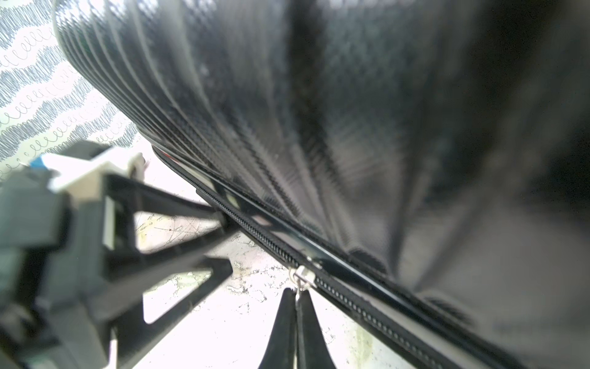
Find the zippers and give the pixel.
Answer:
(261, 233)

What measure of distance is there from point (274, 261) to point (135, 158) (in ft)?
0.501

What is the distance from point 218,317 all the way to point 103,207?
0.531 ft

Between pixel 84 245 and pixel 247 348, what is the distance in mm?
158

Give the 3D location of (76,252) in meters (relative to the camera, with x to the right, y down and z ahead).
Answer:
(-0.086, 0.027, 0.082)

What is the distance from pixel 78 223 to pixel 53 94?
0.506 meters

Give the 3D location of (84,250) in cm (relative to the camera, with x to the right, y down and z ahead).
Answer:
(-8.4, 2.6, 8.3)

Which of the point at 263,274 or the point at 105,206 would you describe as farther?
the point at 263,274

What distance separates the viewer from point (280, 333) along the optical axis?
68 millimetres

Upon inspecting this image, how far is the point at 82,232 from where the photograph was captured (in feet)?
0.280

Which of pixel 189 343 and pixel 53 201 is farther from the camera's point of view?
pixel 189 343

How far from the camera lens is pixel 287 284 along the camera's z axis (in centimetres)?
19.9

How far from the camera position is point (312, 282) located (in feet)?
0.336

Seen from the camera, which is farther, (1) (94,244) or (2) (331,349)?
(2) (331,349)

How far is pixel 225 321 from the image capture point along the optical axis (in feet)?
0.660

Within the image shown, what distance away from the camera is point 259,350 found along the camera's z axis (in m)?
0.179

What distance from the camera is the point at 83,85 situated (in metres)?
0.417

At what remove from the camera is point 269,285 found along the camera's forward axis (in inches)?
8.08
